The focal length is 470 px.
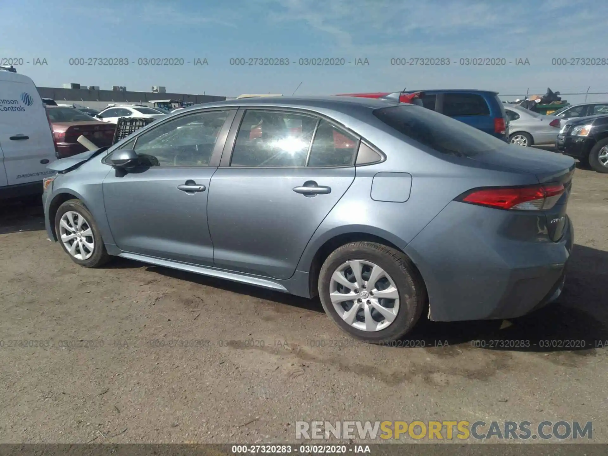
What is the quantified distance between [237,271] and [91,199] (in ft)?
5.49

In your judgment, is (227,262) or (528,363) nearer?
(528,363)

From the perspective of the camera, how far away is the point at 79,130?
26.8 ft

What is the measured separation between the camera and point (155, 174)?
3902mm

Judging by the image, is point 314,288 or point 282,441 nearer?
point 282,441

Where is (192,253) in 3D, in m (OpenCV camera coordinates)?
(-0.91, 0.21, 3.81)

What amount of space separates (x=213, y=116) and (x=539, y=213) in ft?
8.17

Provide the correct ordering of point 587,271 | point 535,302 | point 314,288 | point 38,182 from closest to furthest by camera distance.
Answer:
point 535,302
point 314,288
point 587,271
point 38,182

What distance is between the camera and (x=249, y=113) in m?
3.62

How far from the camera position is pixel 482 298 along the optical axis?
280cm

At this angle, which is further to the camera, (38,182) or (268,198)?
(38,182)

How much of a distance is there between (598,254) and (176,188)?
4.11 metres

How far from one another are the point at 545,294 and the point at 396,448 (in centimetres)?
133

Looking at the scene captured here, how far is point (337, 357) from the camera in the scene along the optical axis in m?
3.03

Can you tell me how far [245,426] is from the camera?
2428mm

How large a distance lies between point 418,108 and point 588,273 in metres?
2.18

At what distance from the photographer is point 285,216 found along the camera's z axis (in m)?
3.25

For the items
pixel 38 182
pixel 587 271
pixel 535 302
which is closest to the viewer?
pixel 535 302

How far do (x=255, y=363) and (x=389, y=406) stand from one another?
2.92 ft

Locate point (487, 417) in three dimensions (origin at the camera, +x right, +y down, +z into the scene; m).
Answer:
(0.95, 0.99, 2.44)

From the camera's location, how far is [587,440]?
228 cm

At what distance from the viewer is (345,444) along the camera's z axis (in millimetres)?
2312

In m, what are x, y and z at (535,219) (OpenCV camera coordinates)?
(1.34, -0.05, 2.71)
